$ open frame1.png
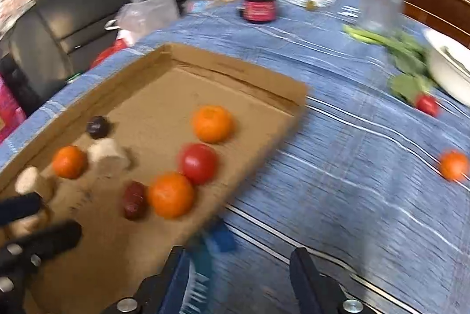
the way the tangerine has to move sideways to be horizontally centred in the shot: right.
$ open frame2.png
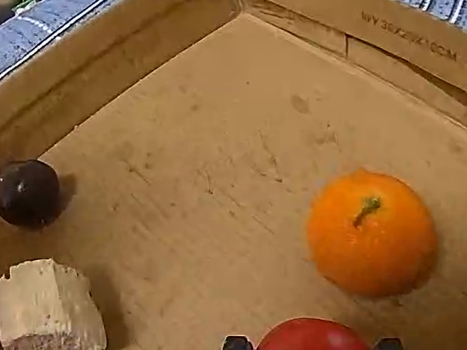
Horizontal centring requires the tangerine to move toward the left.
